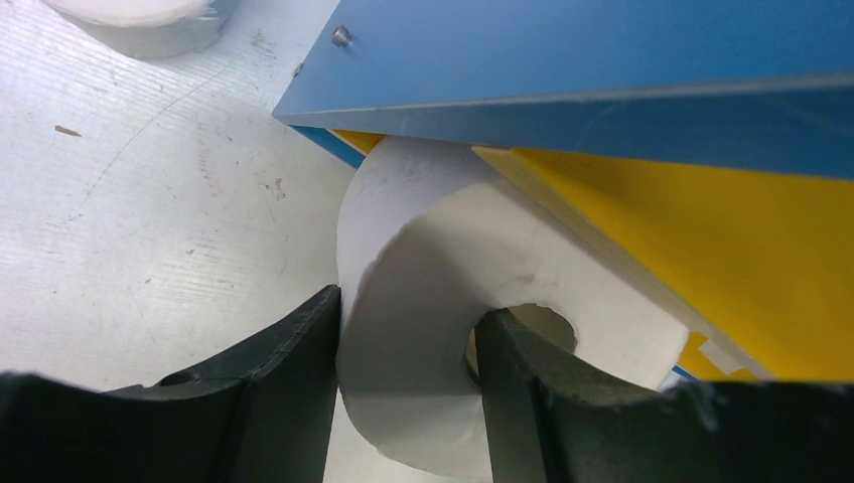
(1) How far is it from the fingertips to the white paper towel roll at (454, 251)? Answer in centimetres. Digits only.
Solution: 4
